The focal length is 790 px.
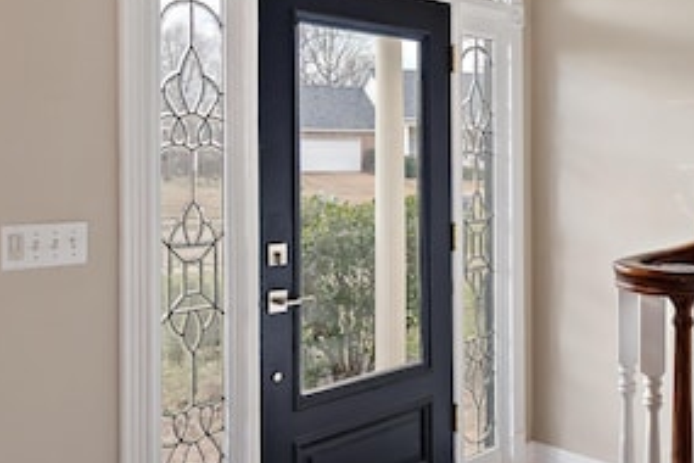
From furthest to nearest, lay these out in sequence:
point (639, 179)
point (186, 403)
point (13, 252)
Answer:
point (639, 179) > point (186, 403) > point (13, 252)

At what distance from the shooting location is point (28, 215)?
2.17m

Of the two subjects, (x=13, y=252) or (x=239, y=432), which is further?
(x=239, y=432)

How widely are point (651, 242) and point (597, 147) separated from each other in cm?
47

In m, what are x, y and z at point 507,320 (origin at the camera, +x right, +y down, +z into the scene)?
(0.73, 0.39, 3.53)

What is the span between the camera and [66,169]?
2.22m

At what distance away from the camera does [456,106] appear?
327 cm

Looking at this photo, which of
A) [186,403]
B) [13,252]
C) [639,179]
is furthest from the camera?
[639,179]

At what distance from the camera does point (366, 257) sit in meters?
3.02

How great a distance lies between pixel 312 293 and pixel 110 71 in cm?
104

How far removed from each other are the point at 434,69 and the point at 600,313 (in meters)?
1.27

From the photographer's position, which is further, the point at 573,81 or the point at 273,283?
the point at 573,81

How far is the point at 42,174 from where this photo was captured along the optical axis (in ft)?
7.17

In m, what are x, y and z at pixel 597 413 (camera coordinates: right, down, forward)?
(1.09, 0.78, 3.39)

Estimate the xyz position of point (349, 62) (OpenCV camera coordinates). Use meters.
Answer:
(0.01, -0.64, 2.90)

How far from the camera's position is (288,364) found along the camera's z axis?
9.06 feet

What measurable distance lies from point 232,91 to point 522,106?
1.50m

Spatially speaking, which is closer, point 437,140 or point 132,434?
point 132,434

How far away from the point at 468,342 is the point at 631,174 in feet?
3.30

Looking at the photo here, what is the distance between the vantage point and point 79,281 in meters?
2.28

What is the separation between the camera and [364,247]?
301 cm

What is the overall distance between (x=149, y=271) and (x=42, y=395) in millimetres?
428

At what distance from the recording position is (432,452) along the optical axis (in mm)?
3271
